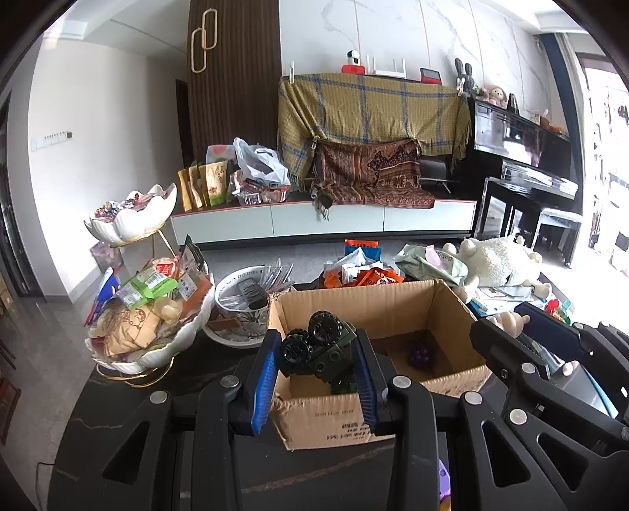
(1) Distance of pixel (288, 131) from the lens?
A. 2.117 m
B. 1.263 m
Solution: B
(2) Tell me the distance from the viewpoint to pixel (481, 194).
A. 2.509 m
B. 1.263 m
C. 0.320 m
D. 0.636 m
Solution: B
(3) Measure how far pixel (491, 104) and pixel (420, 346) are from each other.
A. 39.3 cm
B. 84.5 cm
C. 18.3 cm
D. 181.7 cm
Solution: D
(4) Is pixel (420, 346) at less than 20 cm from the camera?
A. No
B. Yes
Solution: A
